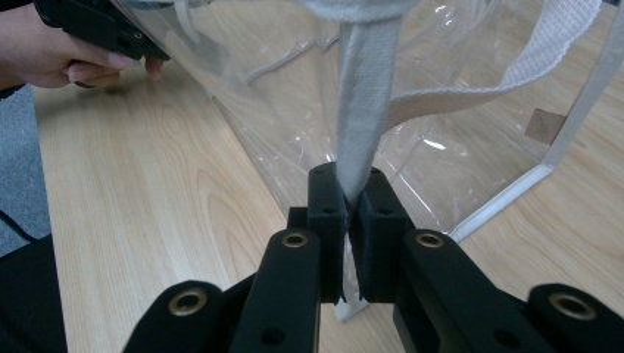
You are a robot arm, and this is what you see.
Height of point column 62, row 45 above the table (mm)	91
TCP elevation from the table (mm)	129
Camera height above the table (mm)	229
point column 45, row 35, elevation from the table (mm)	98
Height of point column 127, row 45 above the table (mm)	87
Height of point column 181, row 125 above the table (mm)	0
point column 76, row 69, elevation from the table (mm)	66
